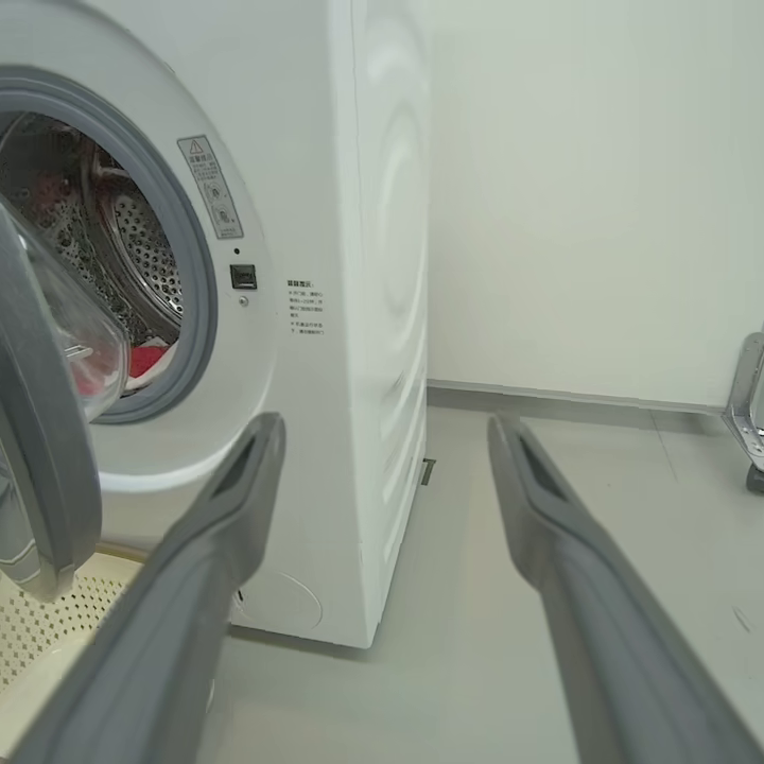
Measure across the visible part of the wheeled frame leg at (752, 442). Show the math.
Physical size ≈ 24.8 cm
Edges: (741, 352), (759, 493)
Size in pixels = √((759 - 741)² + (493 - 352)²) = 142 px
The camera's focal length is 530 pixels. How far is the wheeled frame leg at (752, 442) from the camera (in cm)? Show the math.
Distance from the camera = focal length × physical size / size in pixels = 530 × 24.8 / 142 = 92.6 cm
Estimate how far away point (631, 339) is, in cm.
94.3
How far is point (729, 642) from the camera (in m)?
0.634
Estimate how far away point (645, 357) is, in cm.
95.4
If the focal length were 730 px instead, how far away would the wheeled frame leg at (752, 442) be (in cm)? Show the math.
Distance from the camera = focal length × physical size / size in pixels = 730 × 24.8 / 142 = 127.5 cm
